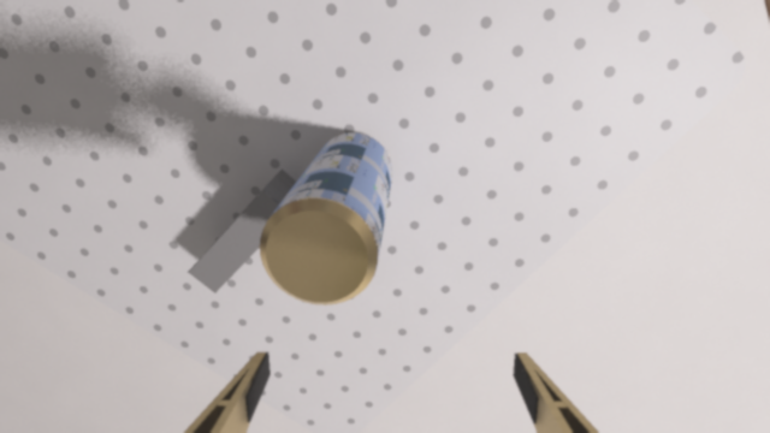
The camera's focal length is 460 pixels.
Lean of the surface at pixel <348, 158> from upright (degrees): 0 degrees
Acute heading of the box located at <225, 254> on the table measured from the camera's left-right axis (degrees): 46 degrees
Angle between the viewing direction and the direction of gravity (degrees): 23 degrees
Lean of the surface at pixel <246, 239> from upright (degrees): 90 degrees
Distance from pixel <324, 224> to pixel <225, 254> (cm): 14 cm
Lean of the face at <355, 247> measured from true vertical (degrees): 90 degrees
